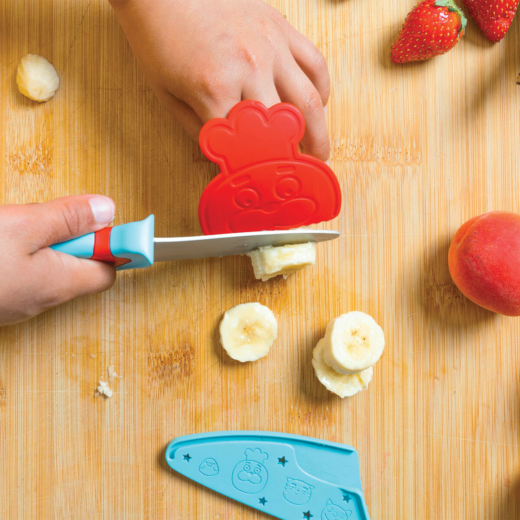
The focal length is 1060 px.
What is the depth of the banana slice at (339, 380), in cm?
57.5
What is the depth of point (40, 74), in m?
0.566
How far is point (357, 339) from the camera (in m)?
0.568
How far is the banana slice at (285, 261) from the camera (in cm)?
55.9
